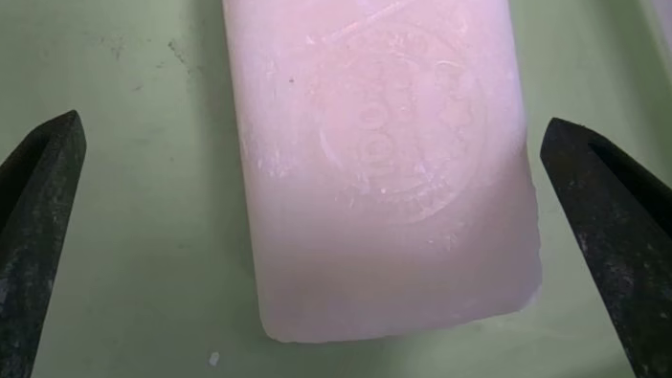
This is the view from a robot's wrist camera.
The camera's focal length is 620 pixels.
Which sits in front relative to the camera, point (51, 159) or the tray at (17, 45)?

point (51, 159)

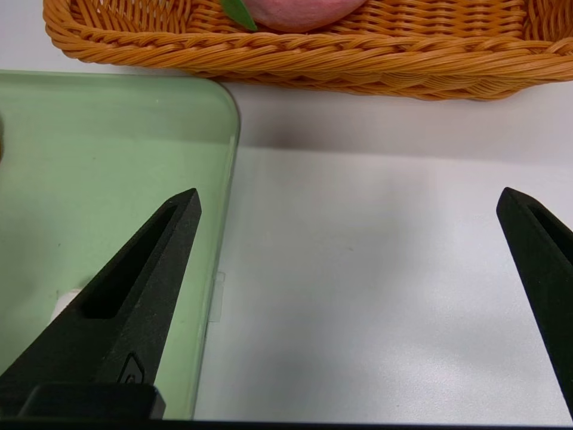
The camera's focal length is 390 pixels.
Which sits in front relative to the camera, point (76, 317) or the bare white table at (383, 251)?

point (76, 317)

